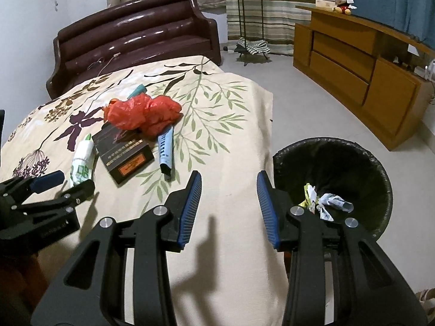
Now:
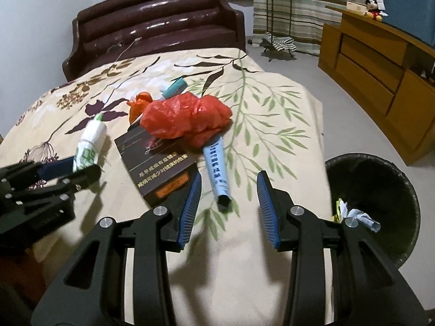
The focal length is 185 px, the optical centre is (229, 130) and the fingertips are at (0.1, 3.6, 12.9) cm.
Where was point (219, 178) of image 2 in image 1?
[163, 153]
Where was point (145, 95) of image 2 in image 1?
[115, 100]
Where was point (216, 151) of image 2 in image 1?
[165, 136]
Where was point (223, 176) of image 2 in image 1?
[166, 152]
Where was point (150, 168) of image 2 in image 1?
[116, 152]
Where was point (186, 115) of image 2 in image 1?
[139, 109]
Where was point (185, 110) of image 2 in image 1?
[139, 106]
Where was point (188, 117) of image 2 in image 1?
[141, 111]
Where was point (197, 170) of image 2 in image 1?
[150, 151]
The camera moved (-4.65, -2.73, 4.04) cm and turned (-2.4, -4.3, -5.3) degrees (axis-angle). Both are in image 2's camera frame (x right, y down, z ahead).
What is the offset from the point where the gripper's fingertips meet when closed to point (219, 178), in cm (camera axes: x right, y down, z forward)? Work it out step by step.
Match in image 1: (163, 153)
Lens distortion: too large to triangulate
Estimated depth ≈ 14.0 cm
Right of the camera = (x - centre x) × depth / focal length = (219 - 229) × 14.0 / 185 = -0.8 cm
Down from the camera = (y - centre y) × depth / focal length = (178 - 130) × 14.0 / 185 = 3.6 cm
Offset = (right, down, depth) - fingertips = (-0.8, 3.6, 14.0) - (0.1, 3.6, 12.9) = (-0.9, 0.0, 1.1) cm
If I closed now, would that point be between the fingertips? maybe
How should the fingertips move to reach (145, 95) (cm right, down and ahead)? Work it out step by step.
Match in image 1: (115, 100)
Lens distortion: too large to triangulate
Estimated depth ≈ 21.6 cm
Right of the camera ≈ -10.8 cm
Down from the camera ≈ -4.5 cm
Offset = (right, down, depth) - fingertips = (-10.8, -4.5, 21.6) - (0.1, 3.6, 12.9) = (-10.9, -8.1, 8.7) cm
If I closed now, would that point be between the fingertips? no
